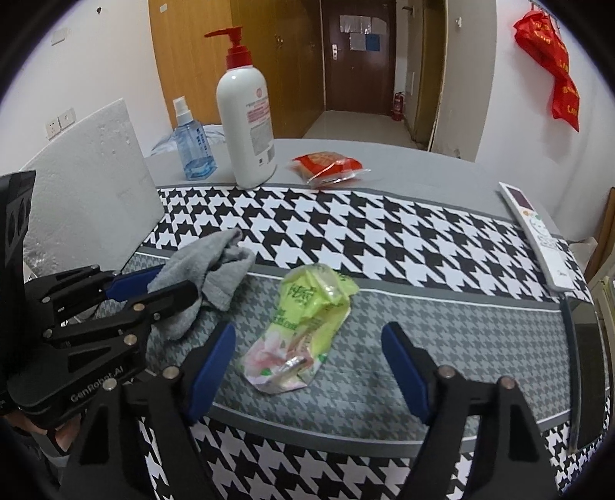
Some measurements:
Operator: Where along the depth axis is the spot at pixel (378, 71), counting from the camera? Measure in cm.
Robot: 239.7 cm
Operator: If I'm looking through this camera, how far away is the spot at pixel (424, 435)? Measure in cm.
Robot: 9.8 cm
Operator: Estimate the distance between the camera and the green pack. Measure in cm. (Use none if it's out of view.)
Robot: 11.7 cm
